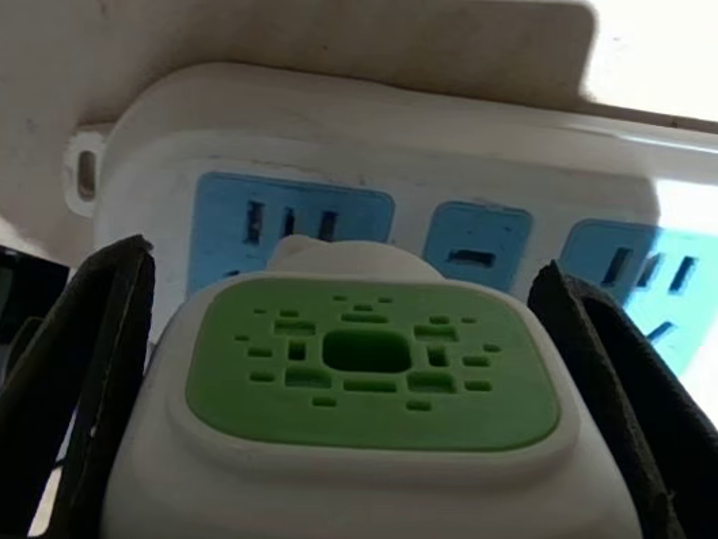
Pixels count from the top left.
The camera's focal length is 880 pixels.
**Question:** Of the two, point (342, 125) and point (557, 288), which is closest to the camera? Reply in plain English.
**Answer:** Should be point (557, 288).

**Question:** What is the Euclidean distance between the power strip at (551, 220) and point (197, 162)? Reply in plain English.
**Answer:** That's roughly 6.4 cm.

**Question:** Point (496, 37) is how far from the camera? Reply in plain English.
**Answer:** 17.6 cm, roughly.

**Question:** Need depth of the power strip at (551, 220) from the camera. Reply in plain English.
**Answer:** The depth is 16.5 cm.

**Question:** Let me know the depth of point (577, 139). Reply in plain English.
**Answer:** Approximately 16.9 cm.

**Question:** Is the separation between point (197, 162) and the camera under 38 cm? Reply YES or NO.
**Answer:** YES

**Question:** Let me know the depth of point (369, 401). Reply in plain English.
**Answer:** Maybe 8.4 cm.

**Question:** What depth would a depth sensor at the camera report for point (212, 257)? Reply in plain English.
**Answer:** 16.0 cm.

